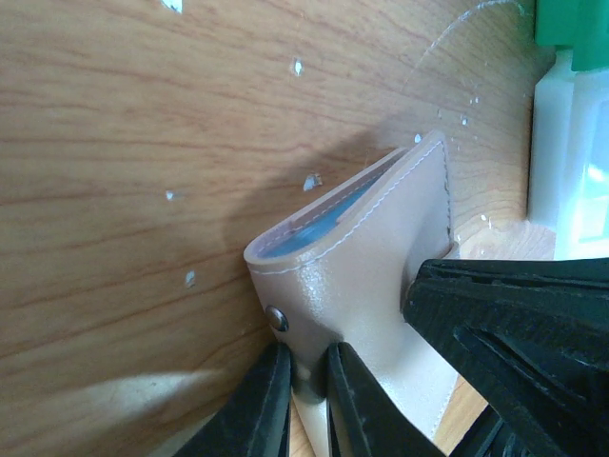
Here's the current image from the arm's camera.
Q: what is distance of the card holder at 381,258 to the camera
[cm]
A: 9.5 cm
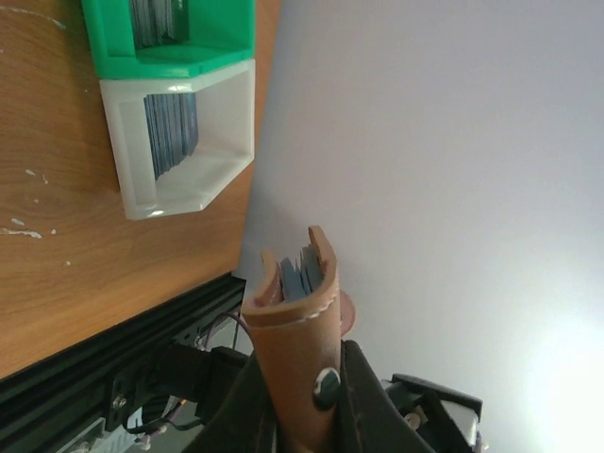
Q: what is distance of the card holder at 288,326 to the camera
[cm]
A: 6.2 cm
